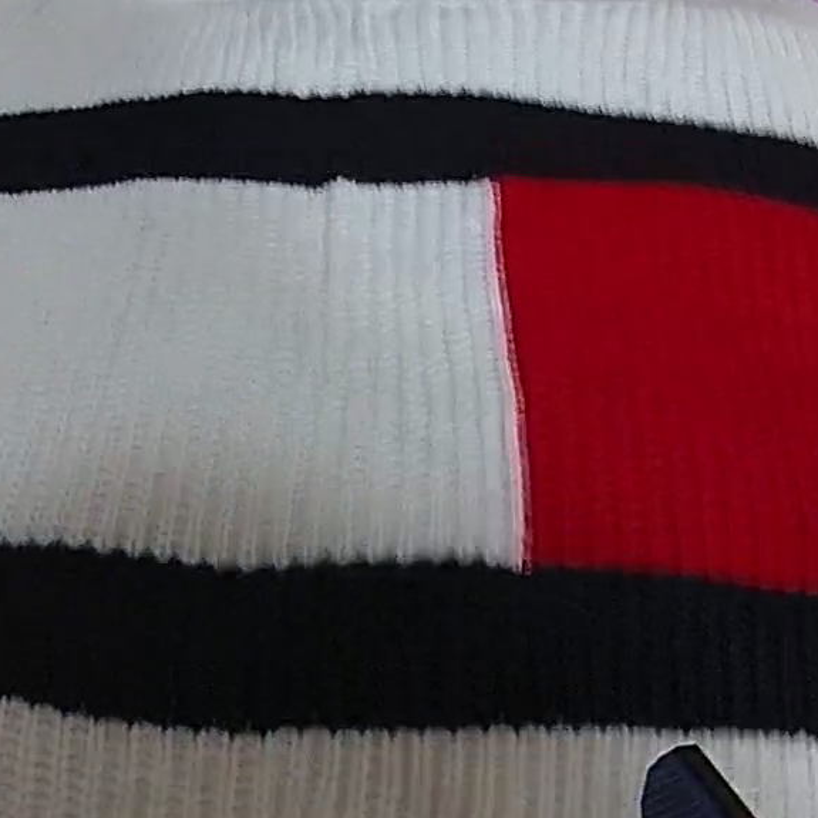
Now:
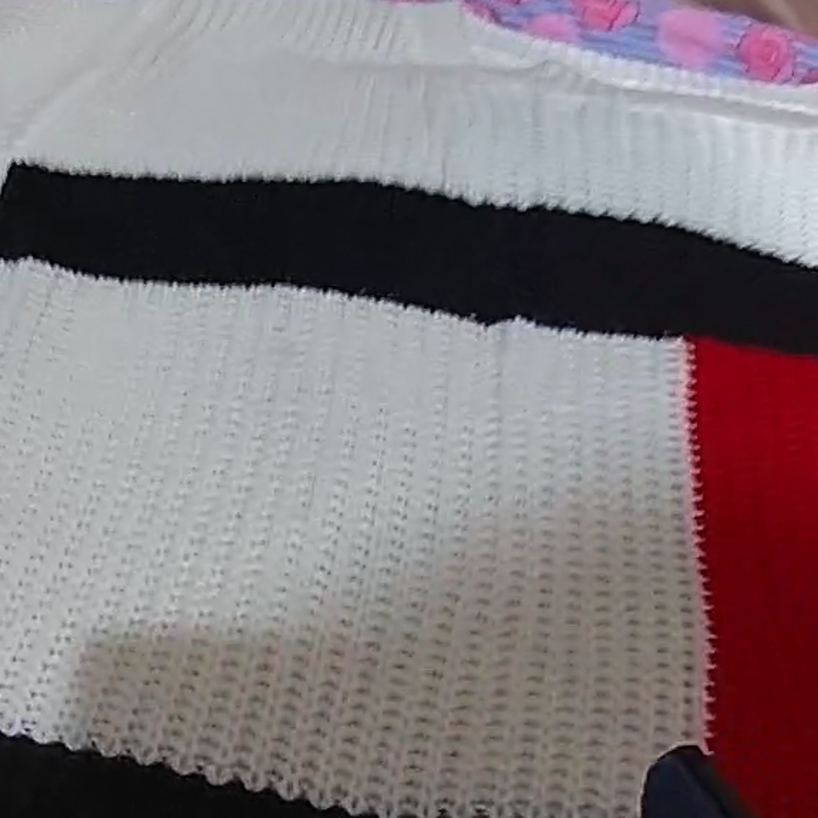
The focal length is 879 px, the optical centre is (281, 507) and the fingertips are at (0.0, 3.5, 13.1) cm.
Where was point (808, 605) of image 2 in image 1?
[621, 379]
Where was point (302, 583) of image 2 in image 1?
[170, 397]
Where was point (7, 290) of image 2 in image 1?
out of view
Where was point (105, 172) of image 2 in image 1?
out of view
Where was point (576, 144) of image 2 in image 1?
[392, 39]
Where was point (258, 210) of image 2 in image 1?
[120, 125]
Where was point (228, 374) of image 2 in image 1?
[100, 251]
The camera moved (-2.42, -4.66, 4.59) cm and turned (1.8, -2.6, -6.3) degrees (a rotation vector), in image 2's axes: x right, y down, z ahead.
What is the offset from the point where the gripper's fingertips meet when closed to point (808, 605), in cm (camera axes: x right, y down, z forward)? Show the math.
Match in image 1: (621, 379)
Lens distortion: too large to triangulate
Depth: about 20.2 cm
Right of the camera: about 14.0 cm
Down from the camera: about 2.6 cm
From the fingertips = (right, down, depth) - fingertips = (14.0, 2.6, 20.2) - (0.0, 3.5, 13.1) = (14.0, -0.9, 7.1) cm
If I closed now, would that point be between the fingertips? no
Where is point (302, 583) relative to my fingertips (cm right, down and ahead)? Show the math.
Match in image 1: (170, 397)
Lens distortion: small
Without the rotation = (170, 397) rotated by (-1.8, 2.6, 6.3) degrees = (222, 416)
Disparity in y = 416 - 583 = -167 px
Pixels from centre = 416 - 507 = -91 px
Depth = (focal length * move down - pixels from centre * move ahead) / disparity = (879 * (-4.66) - (-91) * 4.59) / (-167) = (-4096.14 - (-417.69)) / (-167) = -3678.45 / (-167) = 22.0 cm
Right of the camera = (x - centre x) * depth / focal length = (302 - 281) * 22.0 / 879 = 0.5 cm
Down from the camera = (y - centre y) * depth / focal length = (583 - 507) * 22.0 / 879 = 1.9 cm
From the fingertips = (right, down, depth) - fingertips = (0.5, 1.9, 22.0) - (0.0, 3.5, 13.1) = (0.5, -1.6, 8.9) cm
If I closed now, would that point be between the fingertips? no
